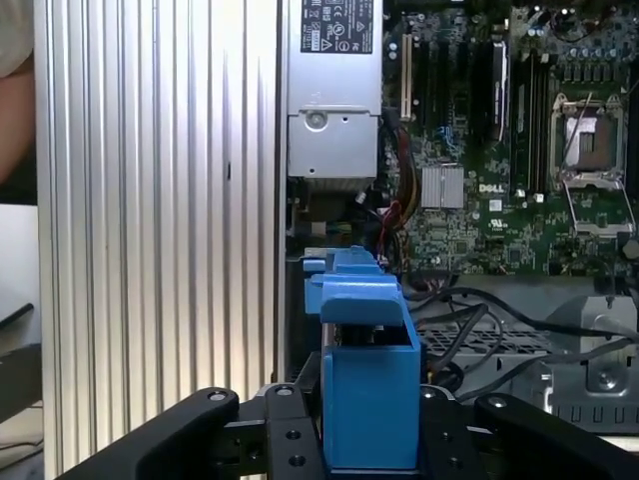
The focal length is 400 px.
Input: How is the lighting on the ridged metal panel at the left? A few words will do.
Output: Bright, with shiny reflections
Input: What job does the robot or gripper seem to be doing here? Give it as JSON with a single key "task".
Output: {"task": "handling a blue plastic part inside an open desktop computer, apparently to assemble or disassemble it"}
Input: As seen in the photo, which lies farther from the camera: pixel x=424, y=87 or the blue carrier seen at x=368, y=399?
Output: pixel x=424, y=87
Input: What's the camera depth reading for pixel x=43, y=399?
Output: 17.5 inches
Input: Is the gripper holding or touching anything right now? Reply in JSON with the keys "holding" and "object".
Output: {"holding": true, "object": "blue plastic part"}
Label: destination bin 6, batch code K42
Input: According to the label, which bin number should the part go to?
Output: The part should go to bin 6.
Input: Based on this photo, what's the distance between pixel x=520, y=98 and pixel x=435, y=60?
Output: 3.8 inches
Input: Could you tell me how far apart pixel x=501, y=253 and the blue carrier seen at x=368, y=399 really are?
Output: 14.7 inches
